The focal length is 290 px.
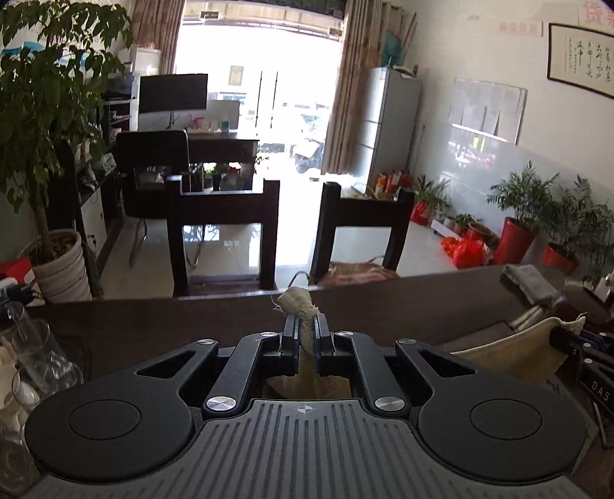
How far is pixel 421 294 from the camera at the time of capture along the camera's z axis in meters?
0.613

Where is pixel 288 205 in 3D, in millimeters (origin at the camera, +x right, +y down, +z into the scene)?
(-177, -491, 2988)

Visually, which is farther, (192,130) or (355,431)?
(192,130)

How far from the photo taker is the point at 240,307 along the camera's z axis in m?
0.505

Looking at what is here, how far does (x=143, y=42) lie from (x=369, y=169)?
3.112m

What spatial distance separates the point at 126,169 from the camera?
1390 millimetres

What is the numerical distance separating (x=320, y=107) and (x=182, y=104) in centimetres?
185.3

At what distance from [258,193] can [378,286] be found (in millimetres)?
520

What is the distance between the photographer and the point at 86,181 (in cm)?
131.1

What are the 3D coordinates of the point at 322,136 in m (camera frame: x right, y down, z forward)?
(0.221, -1.485, 3.475)

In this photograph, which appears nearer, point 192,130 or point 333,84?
point 192,130

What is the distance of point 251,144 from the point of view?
83.47 inches

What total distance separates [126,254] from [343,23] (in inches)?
141.71

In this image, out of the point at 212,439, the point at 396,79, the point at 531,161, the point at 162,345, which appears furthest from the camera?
the point at 396,79

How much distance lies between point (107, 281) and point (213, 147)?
1.243m

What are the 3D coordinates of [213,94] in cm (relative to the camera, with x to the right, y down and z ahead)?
(-105.4, -180.8, 280.9)

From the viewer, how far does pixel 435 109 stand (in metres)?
2.860

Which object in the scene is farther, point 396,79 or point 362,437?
point 396,79

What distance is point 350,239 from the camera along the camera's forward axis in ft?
8.319

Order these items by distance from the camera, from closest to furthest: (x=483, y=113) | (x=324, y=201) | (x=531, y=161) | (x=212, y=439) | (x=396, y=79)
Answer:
(x=212, y=439) → (x=324, y=201) → (x=531, y=161) → (x=483, y=113) → (x=396, y=79)

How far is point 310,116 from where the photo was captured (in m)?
3.311

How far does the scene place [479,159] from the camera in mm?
2416

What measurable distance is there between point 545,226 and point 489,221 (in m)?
0.732
